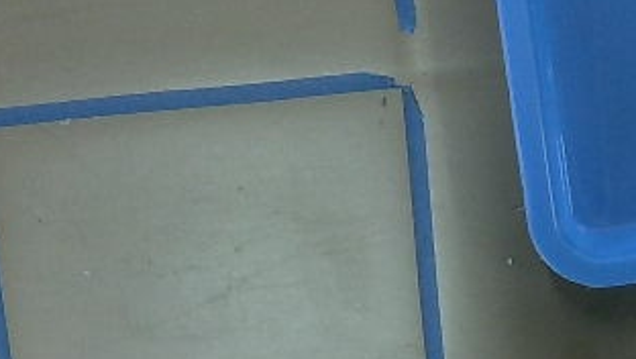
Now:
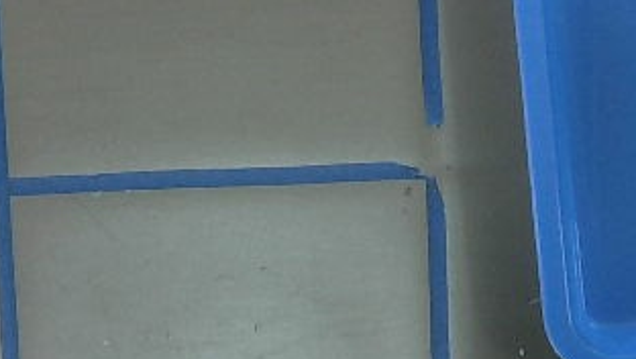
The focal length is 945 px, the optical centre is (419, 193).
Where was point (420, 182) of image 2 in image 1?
[396, 92]
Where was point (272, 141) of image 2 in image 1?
[240, 57]
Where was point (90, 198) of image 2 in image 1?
[59, 127]
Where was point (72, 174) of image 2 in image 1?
[38, 102]
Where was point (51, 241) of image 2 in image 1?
[23, 173]
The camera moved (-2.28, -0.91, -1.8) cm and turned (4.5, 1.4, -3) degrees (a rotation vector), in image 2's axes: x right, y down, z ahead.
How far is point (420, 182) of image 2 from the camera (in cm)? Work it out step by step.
Match in image 1: (396, 92)
Lens distortion: small
With the camera's turn undone = (396, 92) rotated by (-4.5, -1.4, 3) degrees = (376, 165)
Disparity in x = 376 - 420 = -44 px
Pixels from centre = 376 - 419 = -43 px
Depth = (focal length * move right - pixels from centre * move ahead) / disparity = (945 * (-2.28) - (-43) * (-1.8)) / (-44) = (-2154.6 - 77.4) / (-44) = -2232 / (-44) = 50.7 cm
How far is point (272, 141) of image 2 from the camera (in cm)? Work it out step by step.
Match in image 1: (240, 57)
Lens distortion: small
With the camera's turn undone = (240, 57) rotated by (-4.5, -1.4, 3) degrees = (223, 122)
Disparity in x = 223 - 272 = -49 px
Pixels from centre = 223 - 419 = -196 px
Depth = (focal length * move right - pixels from centre * move ahead) / disparity = (945 * (-2.28) - (-196) * (-1.8)) / (-49) = (-2154.6 - 352.8) / (-49) = -2507.4 / (-49) = 51.2 cm
